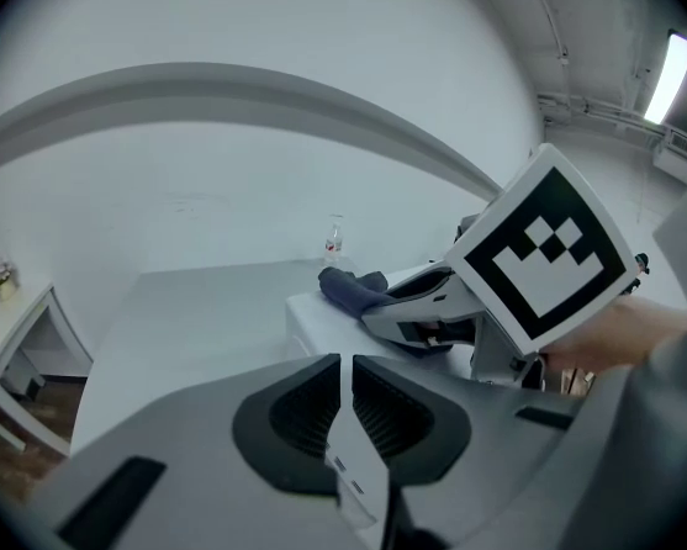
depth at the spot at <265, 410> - 2.0 inches
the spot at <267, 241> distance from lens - 30.7 inches
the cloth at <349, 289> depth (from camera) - 7.5 inches
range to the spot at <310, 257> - 36.4 inches
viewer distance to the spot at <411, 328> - 4.9 inches
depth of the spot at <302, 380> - 3.0 inches
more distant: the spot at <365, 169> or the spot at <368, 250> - The spot at <368, 250>
